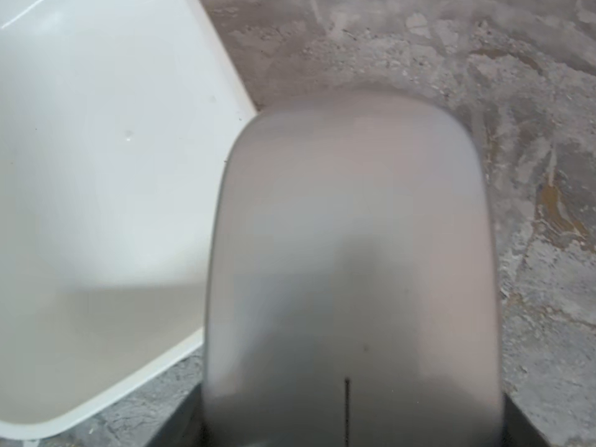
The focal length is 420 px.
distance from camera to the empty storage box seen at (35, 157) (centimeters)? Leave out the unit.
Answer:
28.0
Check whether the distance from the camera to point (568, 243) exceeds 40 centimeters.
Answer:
Nope.
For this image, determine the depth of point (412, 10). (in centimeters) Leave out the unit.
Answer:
22.4
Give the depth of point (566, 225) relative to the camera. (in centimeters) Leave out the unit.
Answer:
20.1
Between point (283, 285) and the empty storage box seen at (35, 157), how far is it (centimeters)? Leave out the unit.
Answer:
26.4
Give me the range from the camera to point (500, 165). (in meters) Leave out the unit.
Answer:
0.210
